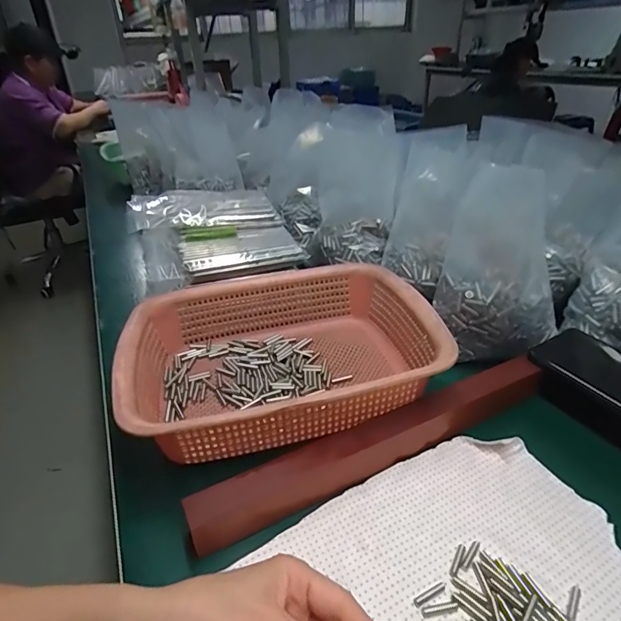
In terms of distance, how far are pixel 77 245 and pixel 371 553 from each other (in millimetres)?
2453

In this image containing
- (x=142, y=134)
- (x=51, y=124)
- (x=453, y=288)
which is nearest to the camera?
(x=453, y=288)

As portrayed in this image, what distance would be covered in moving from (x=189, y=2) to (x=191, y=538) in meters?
1.439

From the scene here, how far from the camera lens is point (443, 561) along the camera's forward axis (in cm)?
29.9

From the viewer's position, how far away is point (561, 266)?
501 mm

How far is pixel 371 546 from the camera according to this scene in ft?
1.018

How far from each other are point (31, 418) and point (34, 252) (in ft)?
3.641

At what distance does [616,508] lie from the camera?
1.321 ft

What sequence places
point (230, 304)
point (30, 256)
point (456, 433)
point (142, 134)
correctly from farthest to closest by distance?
point (30, 256) > point (142, 134) > point (230, 304) > point (456, 433)

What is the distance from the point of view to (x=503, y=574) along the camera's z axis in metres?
0.288

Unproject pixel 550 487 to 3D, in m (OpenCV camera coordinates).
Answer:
(0.195, 0.144, 0.348)

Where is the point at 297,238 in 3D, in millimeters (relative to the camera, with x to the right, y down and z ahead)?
(-21, -120, 712)

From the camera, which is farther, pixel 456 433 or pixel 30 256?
pixel 30 256

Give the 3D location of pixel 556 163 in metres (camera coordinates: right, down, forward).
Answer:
(0.282, -0.169, 0.490)

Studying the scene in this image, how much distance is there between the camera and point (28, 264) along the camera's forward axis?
2.264 meters

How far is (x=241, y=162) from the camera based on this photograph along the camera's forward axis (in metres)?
0.826

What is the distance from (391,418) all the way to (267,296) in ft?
0.730

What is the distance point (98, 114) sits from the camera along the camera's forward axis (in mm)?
1863

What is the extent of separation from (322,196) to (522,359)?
1.138ft

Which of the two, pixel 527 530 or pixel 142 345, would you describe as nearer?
pixel 527 530

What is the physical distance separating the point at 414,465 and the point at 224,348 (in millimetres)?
250

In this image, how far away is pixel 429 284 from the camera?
0.523 m

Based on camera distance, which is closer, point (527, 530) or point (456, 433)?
point (527, 530)
